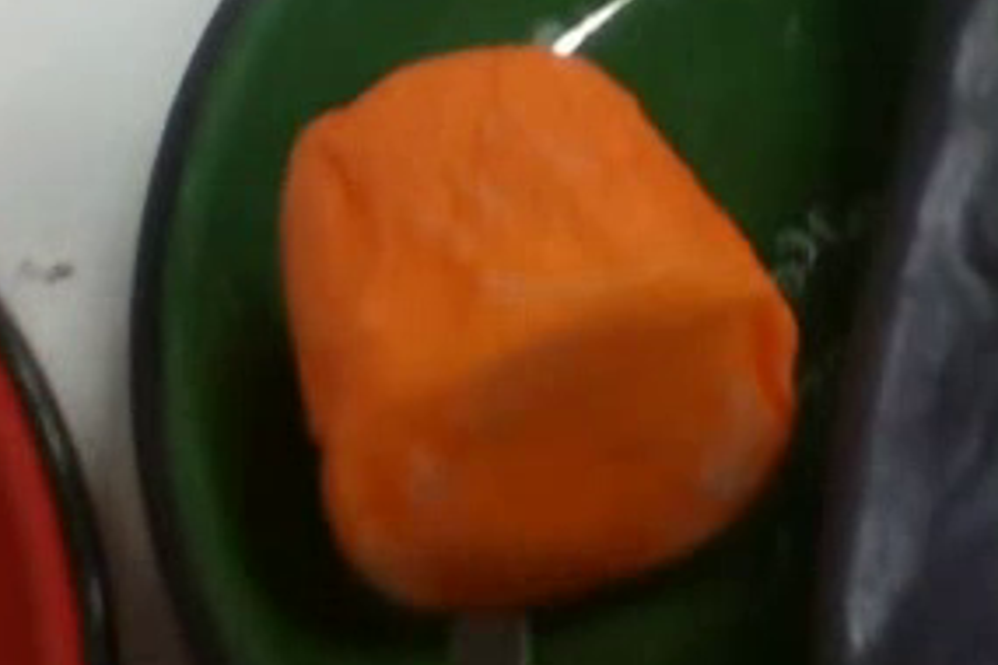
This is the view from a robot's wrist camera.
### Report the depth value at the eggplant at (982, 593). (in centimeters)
22.8 cm

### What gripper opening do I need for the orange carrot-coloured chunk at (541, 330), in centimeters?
5.3 cm

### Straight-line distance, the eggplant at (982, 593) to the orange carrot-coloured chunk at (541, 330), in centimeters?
5.5 cm

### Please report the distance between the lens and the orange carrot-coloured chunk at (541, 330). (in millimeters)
225 mm

